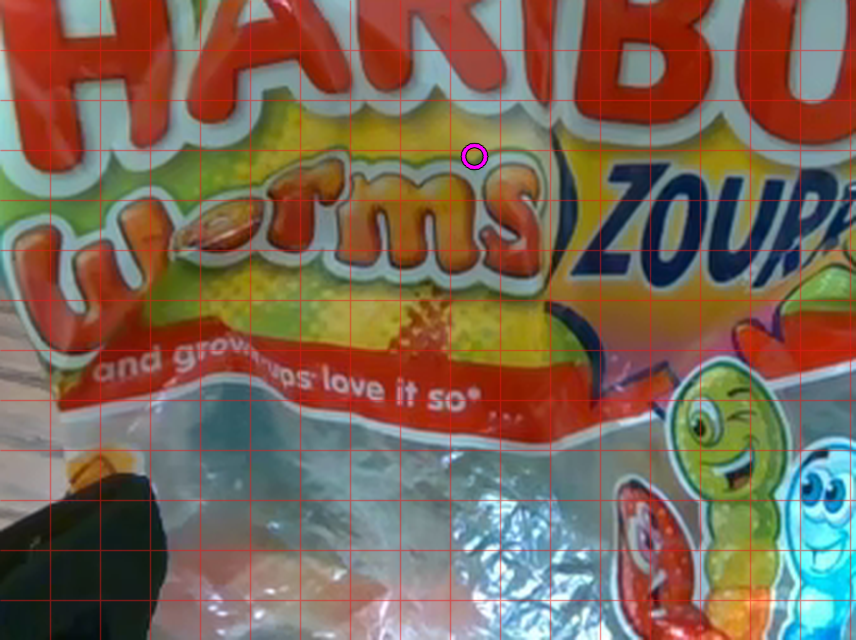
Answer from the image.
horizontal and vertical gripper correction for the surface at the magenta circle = Left 0.6 cm, up 3.7 cm
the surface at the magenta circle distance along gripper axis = 2.3 cm
